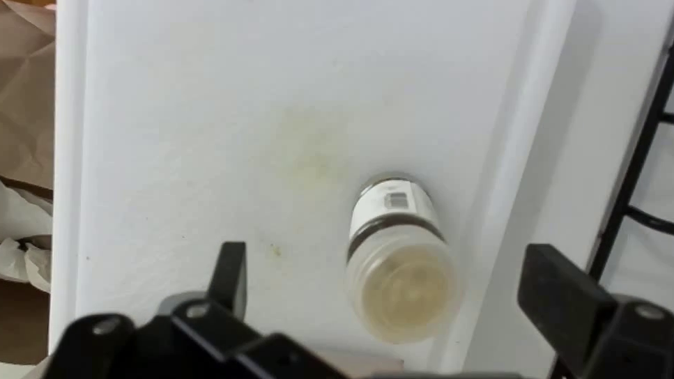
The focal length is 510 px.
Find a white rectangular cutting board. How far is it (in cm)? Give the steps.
Location: (273, 76)
Endpoints: (56, 152), (525, 163)
Apparent span = √((525 - 56)² + (163 - 152)²) = 469 px
Physical span ≈ 28.9 cm
Distance from the camera = focal length × physical span / apparent span = 510 × 28.9 / 469 = 31.4 cm
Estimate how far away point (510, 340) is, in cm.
35.0
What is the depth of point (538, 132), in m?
0.308
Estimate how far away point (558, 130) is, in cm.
30.7
